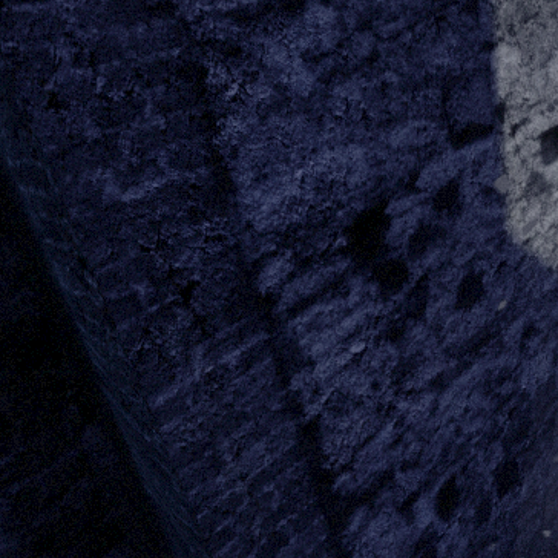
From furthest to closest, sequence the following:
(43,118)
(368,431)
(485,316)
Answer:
(485,316) → (368,431) → (43,118)

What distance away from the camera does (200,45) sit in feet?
4.32

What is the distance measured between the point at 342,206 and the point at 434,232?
52 cm

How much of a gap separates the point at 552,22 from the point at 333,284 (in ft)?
6.10

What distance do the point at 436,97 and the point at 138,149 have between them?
1.26m

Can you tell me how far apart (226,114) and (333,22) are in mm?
538

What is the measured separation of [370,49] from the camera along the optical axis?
1.72 meters

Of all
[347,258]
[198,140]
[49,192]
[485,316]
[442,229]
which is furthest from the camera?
[485,316]

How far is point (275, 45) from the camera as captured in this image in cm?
147

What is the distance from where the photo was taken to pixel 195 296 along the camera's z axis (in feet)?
4.43

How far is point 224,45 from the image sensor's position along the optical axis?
1.36 meters

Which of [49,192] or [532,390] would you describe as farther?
[532,390]

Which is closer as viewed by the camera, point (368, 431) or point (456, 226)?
point (368, 431)

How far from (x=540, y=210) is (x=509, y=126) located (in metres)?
0.48

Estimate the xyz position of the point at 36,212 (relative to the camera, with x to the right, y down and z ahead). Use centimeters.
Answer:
(-68, -19, 131)

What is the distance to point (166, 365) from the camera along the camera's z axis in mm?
1307

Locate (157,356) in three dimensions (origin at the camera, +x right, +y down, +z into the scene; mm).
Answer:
(-330, 207, 1289)

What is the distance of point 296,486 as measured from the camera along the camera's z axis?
5.33ft

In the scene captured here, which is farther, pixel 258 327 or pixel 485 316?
pixel 485 316

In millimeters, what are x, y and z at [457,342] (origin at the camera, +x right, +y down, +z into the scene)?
(747, 270, 2144)

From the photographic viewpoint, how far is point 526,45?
7.68 feet

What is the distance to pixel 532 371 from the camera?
256 centimetres

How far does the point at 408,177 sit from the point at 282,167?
1.97 ft
